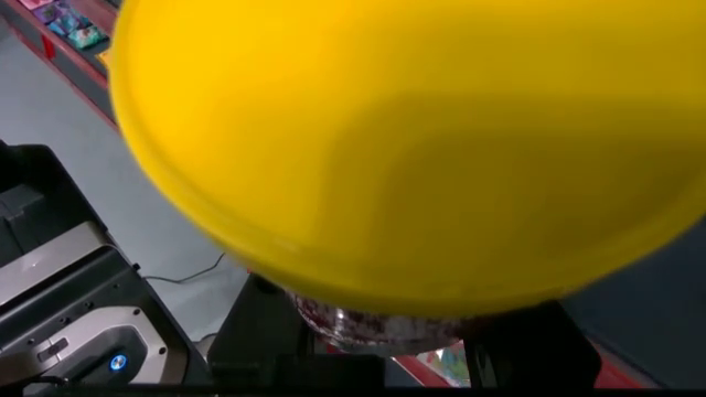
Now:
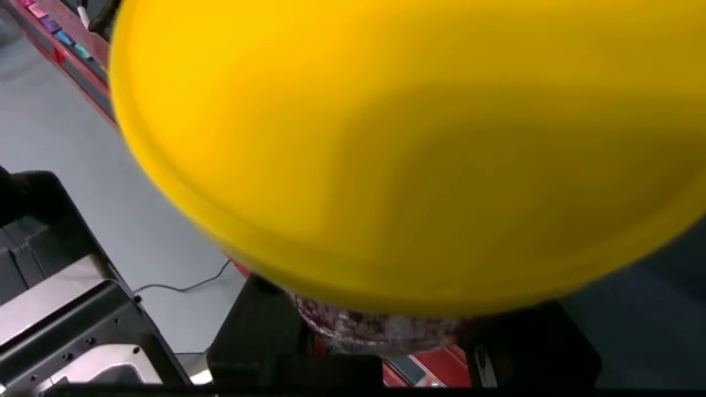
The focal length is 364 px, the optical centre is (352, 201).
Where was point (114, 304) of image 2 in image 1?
[112, 270]
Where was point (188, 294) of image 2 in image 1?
[184, 285]
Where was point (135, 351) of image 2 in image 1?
[135, 312]
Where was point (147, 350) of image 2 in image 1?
[148, 312]
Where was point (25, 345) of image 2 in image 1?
[22, 310]
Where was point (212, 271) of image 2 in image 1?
[208, 263]
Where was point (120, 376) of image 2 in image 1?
[121, 336]
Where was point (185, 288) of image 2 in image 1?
[182, 279]
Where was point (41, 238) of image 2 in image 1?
[36, 207]
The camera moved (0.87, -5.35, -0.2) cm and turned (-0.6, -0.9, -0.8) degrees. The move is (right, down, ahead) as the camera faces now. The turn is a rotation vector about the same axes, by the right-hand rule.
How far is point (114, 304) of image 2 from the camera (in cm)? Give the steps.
In image 1: (112, 270)
Lens distortion: small
Corrected for the turn = (112, 270) rotated by (0.6, 0.9, 0.8) degrees = (120, 262)
Disparity in y = 262 - 304 = -42 px
Pixels from centre = 262 - 201 = 61 px
Depth = (focal length * move down - pixels from centre * move ahead) / disparity = (364 * (-5.35) - 61 * (-0.2)) / (-42) = (-1947.4 - (-12.2)) / (-42) = -1935.2 / (-42) = 46.1 cm
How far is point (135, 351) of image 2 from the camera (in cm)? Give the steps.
In image 1: (135, 312)
Lens distortion: small
Corrected for the turn = (135, 312) rotated by (0.6, 0.9, 0.8) degrees = (142, 304)
Disparity in y = 304 - 351 = -47 px
Pixels from centre = 304 - 201 = 103 px
Depth = (focal length * move down - pixels from centre * move ahead) / disparity = (364 * (-5.35) - 103 * (-0.2)) / (-47) = (-1947.4 - (-20.6)) / (-47) = -1926.8 / (-47) = 41.0 cm
